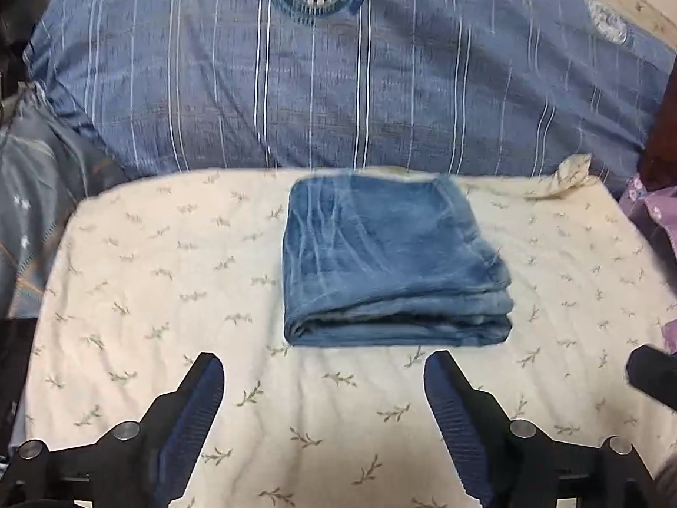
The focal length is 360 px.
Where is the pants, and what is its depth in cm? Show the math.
Location: (391, 261)
Edges: (282, 260), (503, 260)
Size in pixels = 503 - 282 = 221 px
Real size ≈ 20.5 cm
Depth = focal length × real size / size in pixels = 360 × 20.5 / 221 = 33.4 cm
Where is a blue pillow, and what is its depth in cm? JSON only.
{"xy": [348, 66], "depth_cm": 50.7}
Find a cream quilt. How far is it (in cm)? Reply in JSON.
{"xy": [177, 307], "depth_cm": 32.7}
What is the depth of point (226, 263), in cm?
37.4
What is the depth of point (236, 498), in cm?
21.1
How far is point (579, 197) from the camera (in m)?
0.497
